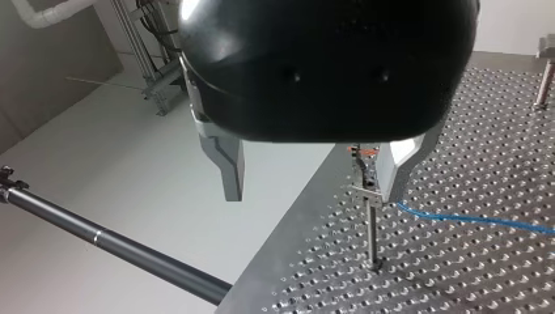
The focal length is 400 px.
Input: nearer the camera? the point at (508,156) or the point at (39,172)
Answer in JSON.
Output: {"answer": "point at (508,156)"}
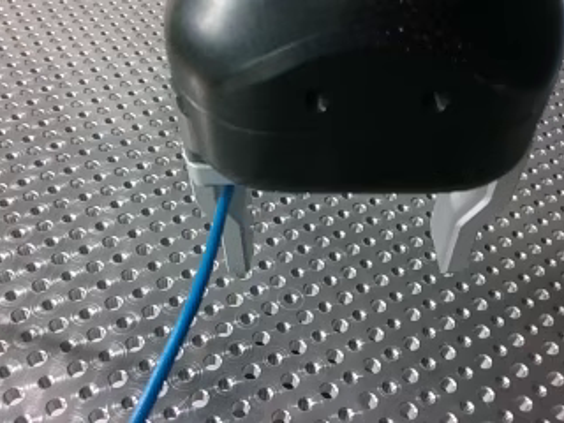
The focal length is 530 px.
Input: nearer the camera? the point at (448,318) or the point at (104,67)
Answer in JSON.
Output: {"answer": "point at (448,318)"}
